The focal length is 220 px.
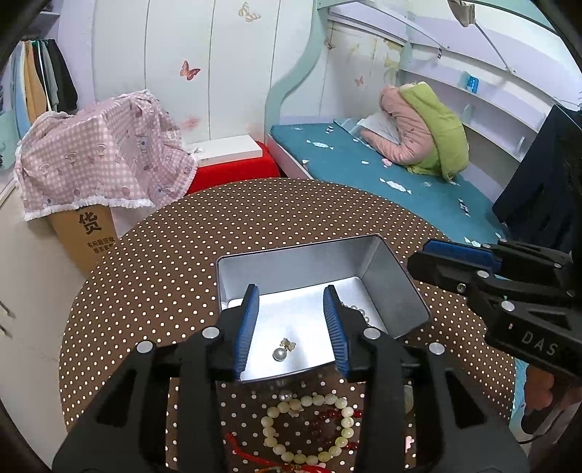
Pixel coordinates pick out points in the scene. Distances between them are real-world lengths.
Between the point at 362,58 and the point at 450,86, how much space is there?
27.37 inches

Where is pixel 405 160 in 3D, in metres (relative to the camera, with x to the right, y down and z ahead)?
(0.653, -0.423, 1.101)

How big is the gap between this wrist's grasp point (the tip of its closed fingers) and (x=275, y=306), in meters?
0.081

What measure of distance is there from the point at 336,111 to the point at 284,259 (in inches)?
65.98

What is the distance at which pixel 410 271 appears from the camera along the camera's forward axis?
121mm

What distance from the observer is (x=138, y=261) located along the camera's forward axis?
22.4 cm

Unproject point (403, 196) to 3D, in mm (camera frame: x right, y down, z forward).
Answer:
(513, -174, 912)

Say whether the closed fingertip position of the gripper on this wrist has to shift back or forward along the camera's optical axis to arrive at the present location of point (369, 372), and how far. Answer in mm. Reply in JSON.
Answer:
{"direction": "back", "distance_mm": 69}

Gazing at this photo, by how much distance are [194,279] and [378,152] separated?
4.426 feet

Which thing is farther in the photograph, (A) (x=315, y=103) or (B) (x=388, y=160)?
(A) (x=315, y=103)

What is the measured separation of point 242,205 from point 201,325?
183mm

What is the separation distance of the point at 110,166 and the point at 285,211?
618 mm

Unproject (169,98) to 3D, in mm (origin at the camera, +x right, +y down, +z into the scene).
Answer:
(-720, -815, 1004)

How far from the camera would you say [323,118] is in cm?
150.4

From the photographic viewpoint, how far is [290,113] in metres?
1.388

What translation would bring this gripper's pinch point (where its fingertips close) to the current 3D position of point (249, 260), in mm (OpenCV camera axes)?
(-31, -15, 38)

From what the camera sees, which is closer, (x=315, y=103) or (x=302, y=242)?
(x=302, y=242)

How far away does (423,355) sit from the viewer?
0.199ft

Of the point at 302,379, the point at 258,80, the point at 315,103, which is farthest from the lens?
the point at 315,103

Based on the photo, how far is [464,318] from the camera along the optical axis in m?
0.197

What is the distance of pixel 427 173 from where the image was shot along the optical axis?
111.5 cm

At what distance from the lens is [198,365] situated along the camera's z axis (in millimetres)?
59

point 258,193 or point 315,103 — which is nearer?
point 258,193

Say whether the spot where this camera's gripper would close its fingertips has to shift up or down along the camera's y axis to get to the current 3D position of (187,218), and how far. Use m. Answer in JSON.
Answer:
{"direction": "up", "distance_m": 0.058}

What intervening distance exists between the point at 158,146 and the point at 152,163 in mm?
94

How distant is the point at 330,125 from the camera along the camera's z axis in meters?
1.515

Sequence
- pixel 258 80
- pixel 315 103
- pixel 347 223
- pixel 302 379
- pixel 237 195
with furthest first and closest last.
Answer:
pixel 315 103
pixel 258 80
pixel 237 195
pixel 347 223
pixel 302 379
